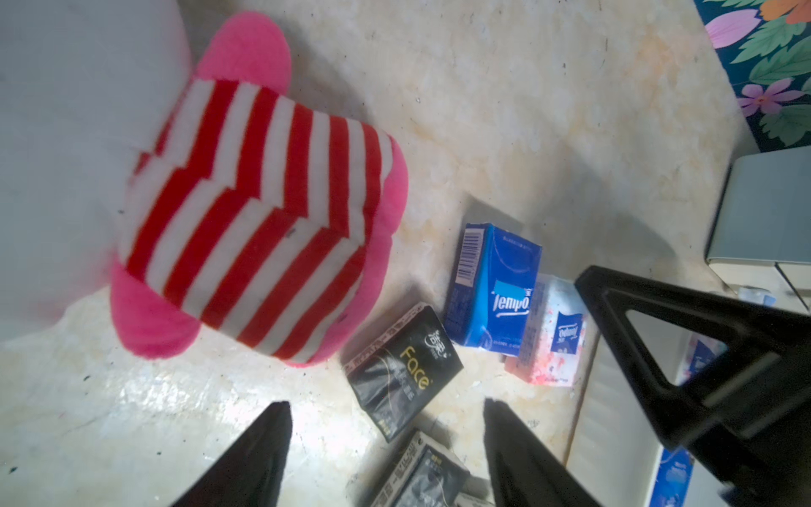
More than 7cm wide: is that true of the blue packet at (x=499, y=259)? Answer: no
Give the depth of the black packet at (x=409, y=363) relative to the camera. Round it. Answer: The black packet at (x=409, y=363) lies at roughly 16cm from the camera.
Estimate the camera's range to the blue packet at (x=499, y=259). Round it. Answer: The estimated depth of the blue packet at (x=499, y=259) from the camera is 18cm.
